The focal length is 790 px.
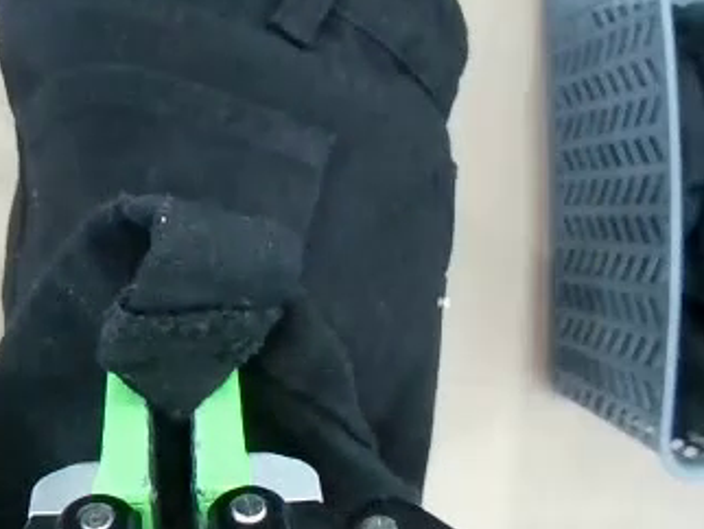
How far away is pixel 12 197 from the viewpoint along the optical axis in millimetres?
367

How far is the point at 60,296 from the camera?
0.442ft

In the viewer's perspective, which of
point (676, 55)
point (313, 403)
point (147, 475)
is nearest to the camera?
point (147, 475)

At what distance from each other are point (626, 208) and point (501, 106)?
0.103 meters

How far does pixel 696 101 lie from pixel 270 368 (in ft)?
0.848

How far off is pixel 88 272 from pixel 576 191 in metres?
0.321

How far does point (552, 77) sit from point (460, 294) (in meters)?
0.130

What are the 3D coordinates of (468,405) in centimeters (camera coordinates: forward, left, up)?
(43.1, -6.5, -7.7)

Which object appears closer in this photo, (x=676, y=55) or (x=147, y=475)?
(x=147, y=475)

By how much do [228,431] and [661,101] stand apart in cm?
26.5

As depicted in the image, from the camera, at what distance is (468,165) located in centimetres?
42.3

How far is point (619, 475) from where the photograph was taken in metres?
0.460

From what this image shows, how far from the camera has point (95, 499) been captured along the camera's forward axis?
10.1 cm

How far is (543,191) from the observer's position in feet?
1.426

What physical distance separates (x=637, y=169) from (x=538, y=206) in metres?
0.095

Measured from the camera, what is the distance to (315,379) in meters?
0.149

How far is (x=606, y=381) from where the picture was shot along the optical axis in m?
0.376

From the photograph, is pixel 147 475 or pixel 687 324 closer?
pixel 147 475

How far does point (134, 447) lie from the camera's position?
0.114 m

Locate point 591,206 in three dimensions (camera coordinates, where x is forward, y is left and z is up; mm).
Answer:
(391, -122, 28)

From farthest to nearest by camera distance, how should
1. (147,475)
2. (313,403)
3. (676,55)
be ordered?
(676,55), (313,403), (147,475)

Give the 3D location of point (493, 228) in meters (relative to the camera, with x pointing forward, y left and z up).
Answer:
(0.428, -0.077, 0.019)
